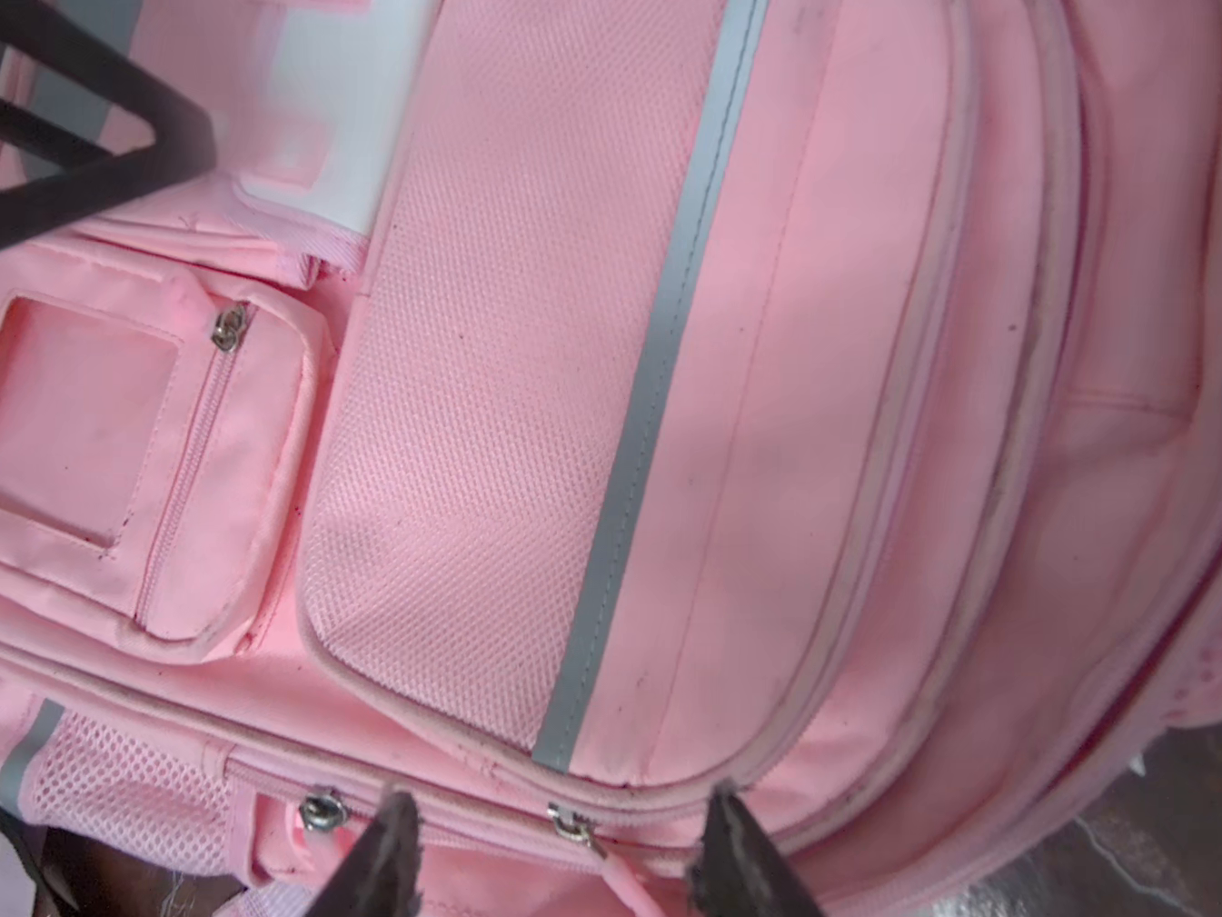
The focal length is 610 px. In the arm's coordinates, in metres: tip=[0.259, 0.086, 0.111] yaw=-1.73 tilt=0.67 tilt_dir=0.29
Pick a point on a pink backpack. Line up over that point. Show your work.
Pink backpack: pixel (823, 413)
Where the gripper would land: (637, 724)
Gap right in the picture ≈ 0.045 m
Gap up in the picture ≈ 0.068 m
Picture right, in the arm's axes = (cos(yaw), sin(yaw)) = (cos(-1.73), sin(-1.73)) = (-0.159, -0.987)
Picture up, in the arm's axes = (-sin(yaw), cos(yaw)) = (0.987, -0.159)
Move = gap right × picture right + gap up × picture up = 0.045 × (-0.159, -0.987) + 0.068 × (0.987, -0.159) = (0.060, -0.055) m
Target = tip + move = (0.259, 0.086) + (0.060, -0.055) = (0.319, 0.031) m
Length of the move = √(0.060² + (-0.055)²) = 0.081 m
Lined up before the move (within 0.02 m)? 0.081 ≥ 0.02, so no
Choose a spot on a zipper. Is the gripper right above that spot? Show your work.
Zipper: pixel (235, 319)
Where the gripper would land: (637, 724)
Gap right in the picture ≈ -0.129 m
Gap up in the picture ≈ 0.107 m
Picture right, in the arm's axes = (cos(yaw), sin(yaw)) = (cos(-1.73), sin(-1.73)) = (-0.159, -0.987)
Picture up, in the arm's axes = (-sin(yaw), cos(yaw)) = (0.987, -0.159)
Move = gap right × picture right + gap up × picture up = -0.129 × (-0.159, -0.987) + 0.107 × (0.987, -0.159) = (0.126, 0.110) m
Target = tip + move = (0.259, 0.086) + (0.126, 0.110) = (0.385, 0.196) m
Length of the move = √(0.126² + 0.110²) = 0.167 m
Lined up (within 0.02 m)? 0.167 ≥ 0.02, so no
